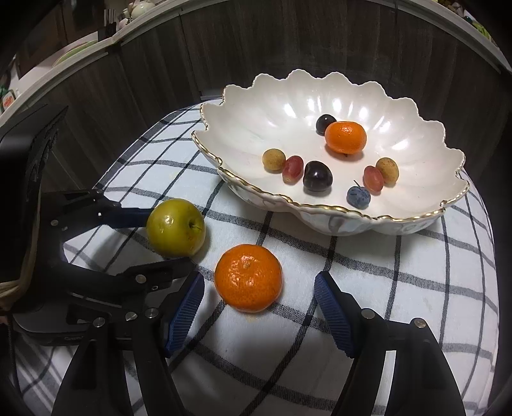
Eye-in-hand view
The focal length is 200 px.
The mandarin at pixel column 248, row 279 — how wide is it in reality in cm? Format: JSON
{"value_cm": 4.2}
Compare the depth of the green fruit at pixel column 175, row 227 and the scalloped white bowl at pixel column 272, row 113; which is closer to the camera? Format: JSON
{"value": "green fruit"}
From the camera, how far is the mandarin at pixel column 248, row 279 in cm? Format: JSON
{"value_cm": 11.0}
